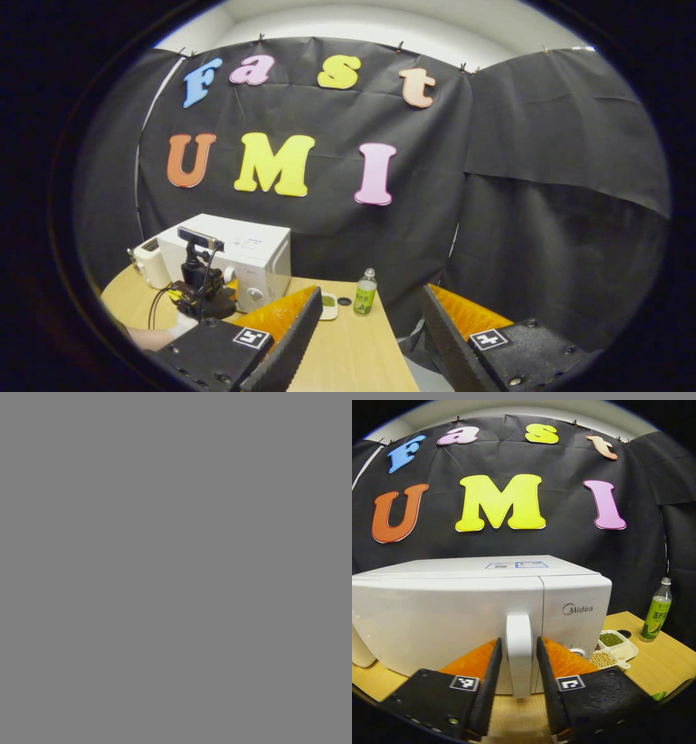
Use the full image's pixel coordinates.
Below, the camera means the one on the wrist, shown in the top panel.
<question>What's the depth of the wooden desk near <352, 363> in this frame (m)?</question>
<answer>Depth: 0.338 meters.</answer>
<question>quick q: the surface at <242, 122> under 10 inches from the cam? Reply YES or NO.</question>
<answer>NO.</answer>
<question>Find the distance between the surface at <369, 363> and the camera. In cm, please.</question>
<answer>33.7 centimeters or so.</answer>
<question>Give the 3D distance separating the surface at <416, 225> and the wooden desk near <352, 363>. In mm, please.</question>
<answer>Just about 736 millimeters.</answer>
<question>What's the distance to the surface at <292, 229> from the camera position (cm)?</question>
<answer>Estimated at 89.0 centimeters.</answer>
